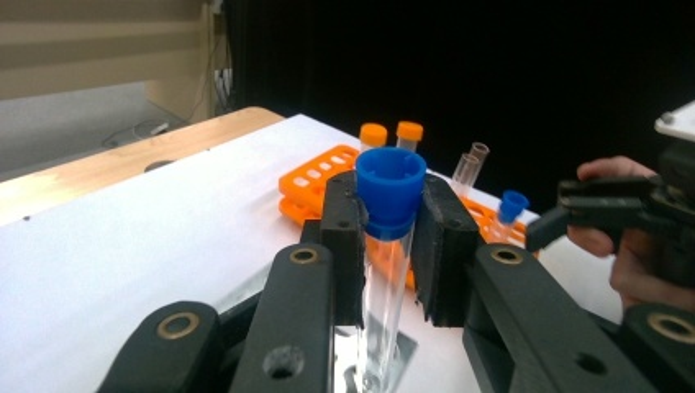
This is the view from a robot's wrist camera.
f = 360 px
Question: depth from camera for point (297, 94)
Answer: Approximately 56.4 inches

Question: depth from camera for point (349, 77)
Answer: Approximately 49.9 inches

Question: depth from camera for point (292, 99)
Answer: Approximately 57.4 inches

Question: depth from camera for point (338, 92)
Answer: Approximately 51.8 inches

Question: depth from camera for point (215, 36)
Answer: Approximately 64.8 inches

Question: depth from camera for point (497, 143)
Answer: Approximately 41.0 inches

